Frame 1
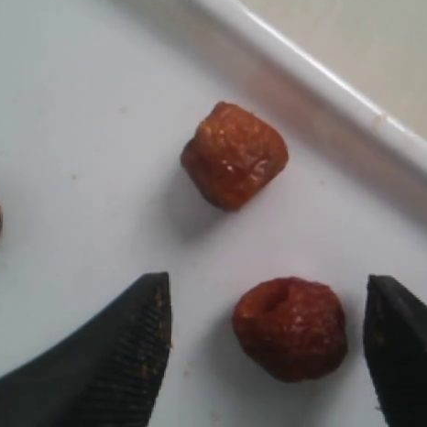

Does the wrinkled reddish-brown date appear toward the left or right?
right
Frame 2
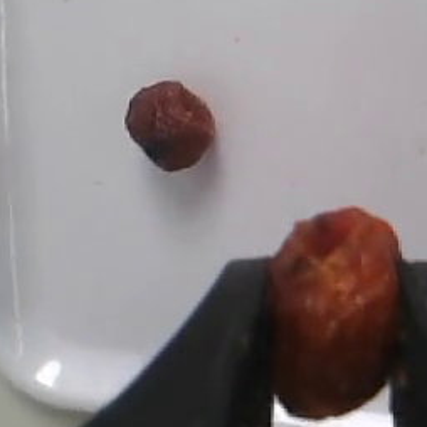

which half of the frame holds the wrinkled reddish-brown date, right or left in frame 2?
right
